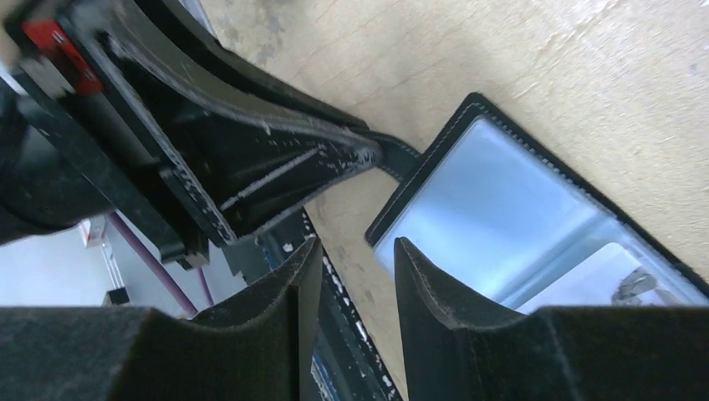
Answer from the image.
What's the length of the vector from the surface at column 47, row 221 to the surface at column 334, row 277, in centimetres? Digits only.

16.4

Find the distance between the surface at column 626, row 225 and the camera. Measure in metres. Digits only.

0.136

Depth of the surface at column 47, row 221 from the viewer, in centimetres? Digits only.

13.1

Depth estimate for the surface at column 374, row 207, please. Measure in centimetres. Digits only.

22.4

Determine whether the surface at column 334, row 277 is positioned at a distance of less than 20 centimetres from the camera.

No.

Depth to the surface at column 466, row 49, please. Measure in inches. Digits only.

6.6

